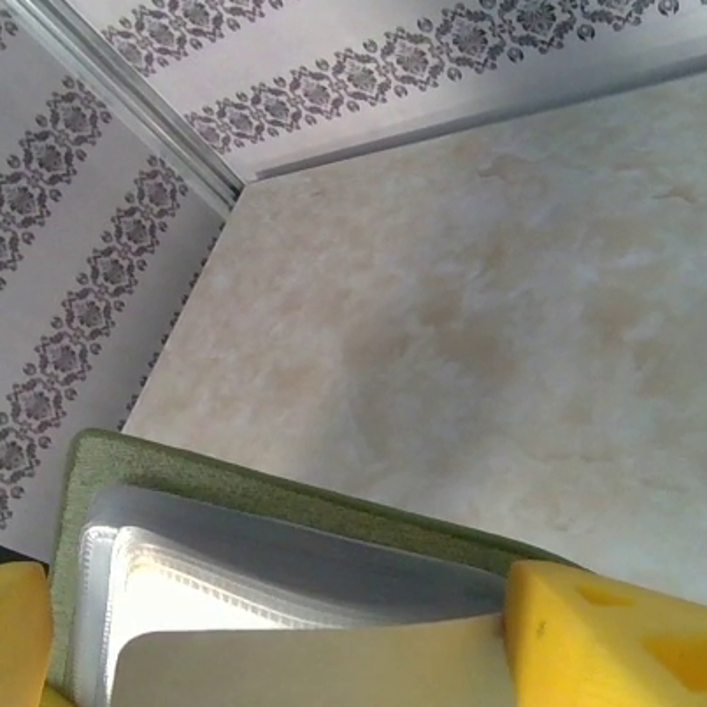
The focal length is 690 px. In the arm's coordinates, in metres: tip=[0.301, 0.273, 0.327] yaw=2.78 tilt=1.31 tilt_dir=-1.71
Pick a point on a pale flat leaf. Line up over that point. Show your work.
Pale flat leaf: at (307, 690)
Where the gripper would land: (277, 598)
Error right in the image: about 0.004 m
Error up in the image: about -0.013 m
Image right, in the arm's axes = (cos(yaw), sin(yaw)) = (cos(2.78), sin(2.78)) = (-0.935, 0.354)
Image up, in the arm's axes = (-sin(yaw), cos(yaw)) = (-0.354, -0.935)
Move = error right * image right + error up * image up = 0.004 * (-0.935, 0.354) + (-0.013) * (-0.354, -0.935) = (0.001, 0.014) m
New position = tip + move = (0.301, 0.273) + (0.001, 0.014) = (0.302, 0.287) m
Distance to move = sqrt(0.001^2 + 0.014^2) = 0.014 m
Lined up before the move (within 0.02 m)? 0.014 < 0.02, so yes
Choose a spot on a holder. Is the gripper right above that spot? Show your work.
Holder: at (239, 488)
Where the gripper would land: (277, 598)
Error right in the image: about -0.004 m
Error up in the image: about 0.016 m
Image right, in the arm's axes = (cos(yaw), sin(yaw)) = (cos(2.78), sin(2.78)) = (-0.935, 0.354)
Image up, in the arm's axes = (-sin(yaw), cos(yaw)) = (-0.354, -0.935)
Move = error right * image right + error up * image up = -0.004 * (-0.935, 0.354) + 0.016 * (-0.354, -0.935) = (-0.002, -0.016) m
New position = tip + move = (0.301, 0.273) + (-0.002, -0.016) = (0.299, 0.257) m
Distance to move = sqrt((-0.002)^2 + (-0.016)^2) = 0.016 m
Lined up (within 0.02 m)? 0.016 < 0.02, so yes
